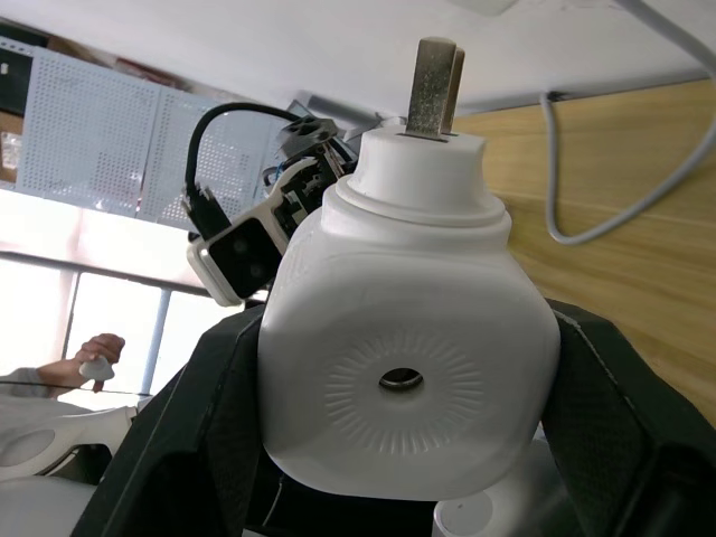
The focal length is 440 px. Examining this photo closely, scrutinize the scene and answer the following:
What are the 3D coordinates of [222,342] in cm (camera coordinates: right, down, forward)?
(-2.4, 1.3, 7.8)

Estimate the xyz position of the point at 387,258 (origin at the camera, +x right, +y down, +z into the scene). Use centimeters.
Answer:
(0.5, -0.2, 7.4)

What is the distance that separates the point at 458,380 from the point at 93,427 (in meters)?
0.378

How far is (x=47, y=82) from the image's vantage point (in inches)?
42.56

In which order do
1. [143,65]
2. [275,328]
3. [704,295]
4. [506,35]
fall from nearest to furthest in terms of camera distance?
[275,328] < [704,295] < [506,35] < [143,65]

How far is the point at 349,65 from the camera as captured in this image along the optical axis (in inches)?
23.70

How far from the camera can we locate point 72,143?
3.704 ft

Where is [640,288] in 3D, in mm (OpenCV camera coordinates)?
(208, 14, 318)

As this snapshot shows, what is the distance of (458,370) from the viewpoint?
80 mm

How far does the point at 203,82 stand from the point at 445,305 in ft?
4.185

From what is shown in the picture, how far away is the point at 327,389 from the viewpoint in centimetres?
8.1

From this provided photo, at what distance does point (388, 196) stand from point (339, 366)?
0.032 m

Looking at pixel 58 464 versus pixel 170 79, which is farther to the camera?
pixel 170 79

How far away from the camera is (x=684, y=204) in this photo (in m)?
0.300

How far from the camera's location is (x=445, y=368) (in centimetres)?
8.0

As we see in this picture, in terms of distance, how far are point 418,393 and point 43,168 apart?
1364 millimetres

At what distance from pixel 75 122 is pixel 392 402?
1334mm

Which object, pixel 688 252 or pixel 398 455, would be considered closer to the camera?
pixel 398 455

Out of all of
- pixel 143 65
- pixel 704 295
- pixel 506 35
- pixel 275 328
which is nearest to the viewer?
pixel 275 328

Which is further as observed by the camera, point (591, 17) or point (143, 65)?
point (143, 65)

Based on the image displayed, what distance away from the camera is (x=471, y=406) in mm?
83

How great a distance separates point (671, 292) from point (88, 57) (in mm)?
1333

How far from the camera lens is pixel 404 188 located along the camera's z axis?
0.076 meters
